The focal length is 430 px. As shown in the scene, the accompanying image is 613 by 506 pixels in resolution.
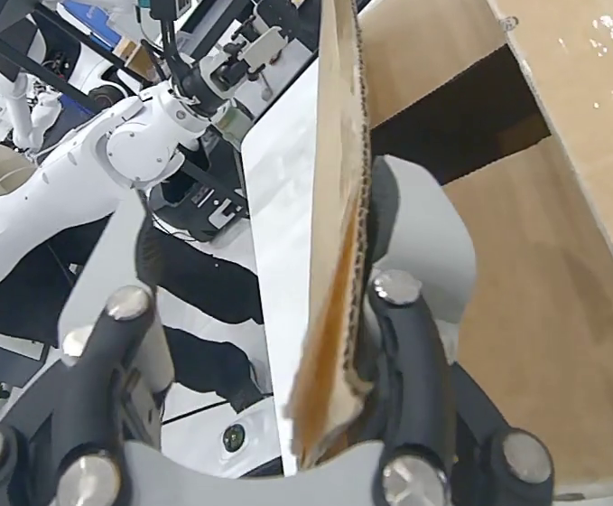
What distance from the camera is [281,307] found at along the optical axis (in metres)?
0.490

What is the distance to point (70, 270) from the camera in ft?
3.007

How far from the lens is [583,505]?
25.3 cm

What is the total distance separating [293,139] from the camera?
61.8 cm

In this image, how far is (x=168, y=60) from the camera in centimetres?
46.3

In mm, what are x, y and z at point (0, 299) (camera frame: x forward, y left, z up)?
(846, 606, -102)

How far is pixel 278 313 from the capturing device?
48.8 centimetres

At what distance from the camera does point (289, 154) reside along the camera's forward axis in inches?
23.79

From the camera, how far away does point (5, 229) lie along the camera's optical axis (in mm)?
560

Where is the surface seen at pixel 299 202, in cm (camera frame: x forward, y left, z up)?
(54.5, 1.2, 5.4)

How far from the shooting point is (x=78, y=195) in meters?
0.542

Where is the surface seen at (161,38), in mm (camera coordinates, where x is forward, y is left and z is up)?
(454, 167, 234)
